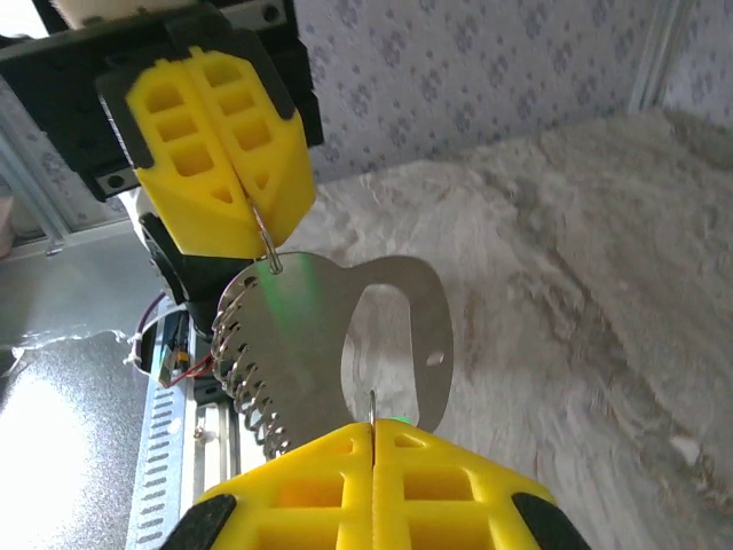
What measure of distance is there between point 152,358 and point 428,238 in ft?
1.133

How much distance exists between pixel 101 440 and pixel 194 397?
3.46 inches

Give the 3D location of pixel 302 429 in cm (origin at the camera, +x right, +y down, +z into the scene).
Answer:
(-2.3, 5.5, 15.9)

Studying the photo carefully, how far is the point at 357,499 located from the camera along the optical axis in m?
0.063

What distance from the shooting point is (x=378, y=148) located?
74.9 centimetres

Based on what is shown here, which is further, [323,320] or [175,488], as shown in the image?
[175,488]

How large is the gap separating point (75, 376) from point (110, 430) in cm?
9.3

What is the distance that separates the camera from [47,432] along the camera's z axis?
1.359ft

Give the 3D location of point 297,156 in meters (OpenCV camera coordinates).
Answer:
(-0.021, -0.036, 0.134)

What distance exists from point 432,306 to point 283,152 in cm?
7.2

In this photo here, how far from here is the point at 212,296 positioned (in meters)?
0.408

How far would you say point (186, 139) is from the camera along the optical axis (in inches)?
5.02

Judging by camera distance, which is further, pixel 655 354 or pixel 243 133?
pixel 655 354

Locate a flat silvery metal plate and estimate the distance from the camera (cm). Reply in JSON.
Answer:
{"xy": [333, 332], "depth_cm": 15.0}

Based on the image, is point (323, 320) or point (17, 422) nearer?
point (323, 320)

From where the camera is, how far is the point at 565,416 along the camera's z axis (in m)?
0.364

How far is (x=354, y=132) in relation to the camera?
2.359ft

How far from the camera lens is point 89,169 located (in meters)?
0.168

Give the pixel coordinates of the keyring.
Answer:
[243, 364]
